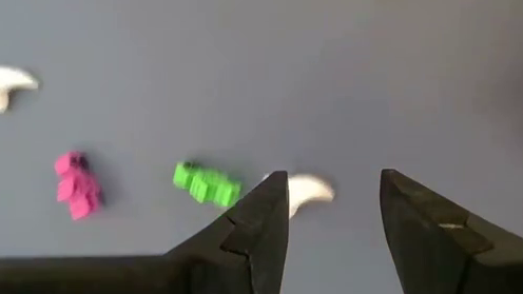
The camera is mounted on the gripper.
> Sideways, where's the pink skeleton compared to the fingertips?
Left 0.125 m.
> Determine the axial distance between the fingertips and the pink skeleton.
About 0.058 m.
